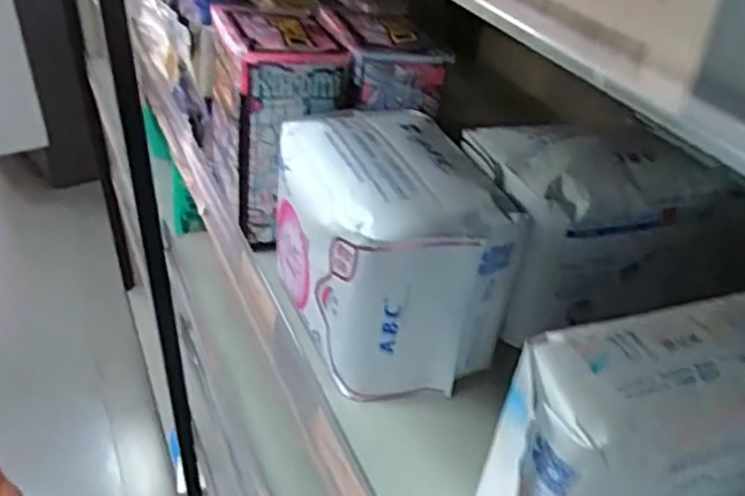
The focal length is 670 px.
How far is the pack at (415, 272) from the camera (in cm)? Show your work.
Edge pixels: (400, 111), (400, 396)
Actual size ≈ 12.8 cm
Apparent size = 396 - 111 = 285 px
Distance = focal length × actual size / apparent size = 670 × 12.8 / 285 = 30.1 cm
